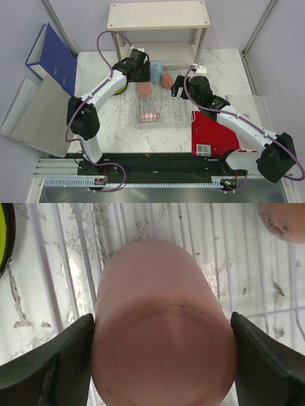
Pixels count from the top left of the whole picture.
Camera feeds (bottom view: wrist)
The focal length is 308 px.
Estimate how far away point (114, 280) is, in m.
0.157
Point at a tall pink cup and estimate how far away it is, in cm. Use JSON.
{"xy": [164, 345], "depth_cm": 11.8}
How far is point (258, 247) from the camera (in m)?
0.291
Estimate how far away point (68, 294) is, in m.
0.281
